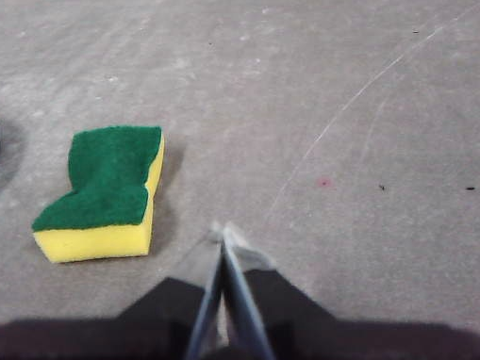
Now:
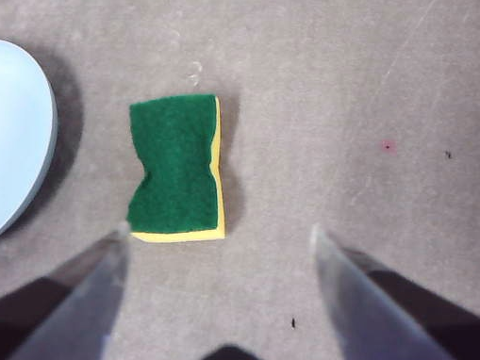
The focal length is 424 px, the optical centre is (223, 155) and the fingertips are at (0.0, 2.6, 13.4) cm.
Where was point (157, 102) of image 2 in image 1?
[104, 129]
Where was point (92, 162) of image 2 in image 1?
[14, 199]
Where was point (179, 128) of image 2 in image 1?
[121, 146]
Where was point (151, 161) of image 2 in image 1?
[82, 178]
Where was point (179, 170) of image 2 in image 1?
[111, 175]
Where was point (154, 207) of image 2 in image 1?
[74, 205]
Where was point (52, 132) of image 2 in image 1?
out of view
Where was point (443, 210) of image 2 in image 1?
[383, 229]
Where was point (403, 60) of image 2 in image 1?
[333, 128]
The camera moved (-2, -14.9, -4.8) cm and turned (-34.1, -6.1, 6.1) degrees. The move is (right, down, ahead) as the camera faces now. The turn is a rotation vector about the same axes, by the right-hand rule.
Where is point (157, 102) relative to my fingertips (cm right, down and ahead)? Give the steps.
In image 1: (104, 129)
Lens distortion: small
With the camera's turn undone = (104, 129) rotated by (34.1, 6.1, -6.1) degrees = (112, -151)
Shift in y = -151 - 102 = -253 px
Pixels from centre = -151 - 155 = -306 px
Depth = (focal length * move down - pixels from centre * move ahead) / shift = (424 * (-14.9) - (-306) * (-4.8)) / (-253) = (-6317.6 - 1468.8) / (-253) = -7786.4 / (-253) = 30.8 cm
Right of the camera = (x - centre x) * depth / focal length = (157 - 223) * 30.8 / 424 = -4.8 cm
Down from the camera = (y - centre y) * depth / focal length = (102 - 155) * 30.8 / 424 = -3.9 cm
Offset = (right, down, depth) - fingertips = (-4.8, -3.9, 30.8) - (0.0, 2.6, 13.4) = (-4.8, -6.5, 17.4) cm
If I closed now, would that point be between the fingertips? no
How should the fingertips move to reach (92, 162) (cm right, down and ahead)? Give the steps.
In image 1: (14, 199)
Lens distortion: small
With the camera's turn undone = (14, 199) rotated by (34.1, 6.1, -6.1) degrees = (41, -44)
Shift in y = -44 - 162 = -206 px
Pixels from centre = -44 - 155 = -199 px
Depth = (focal length * move down - pixels from centre * move ahead) / shift = (424 * (-14.9) - (-199) * (-4.8)) / (-206) = (-6317.6 - 955.2) / (-206) = -7272.8 / (-206) = 35.3 cm
Right of the camera = (x - centre x) * depth / focal length = (92 - 223) * 35.3 / 424 = -10.9 cm
Down from the camera = (y - centre y) * depth / focal length = (162 - 155) * 35.3 / 424 = 0.6 cm
Offset = (right, down, depth) - fingertips = (-10.9, 0.6, 35.3) - (0.0, 2.6, 13.4) = (-10.9, -2.0, 21.9) cm
If I closed now, would that point be between the fingertips? no
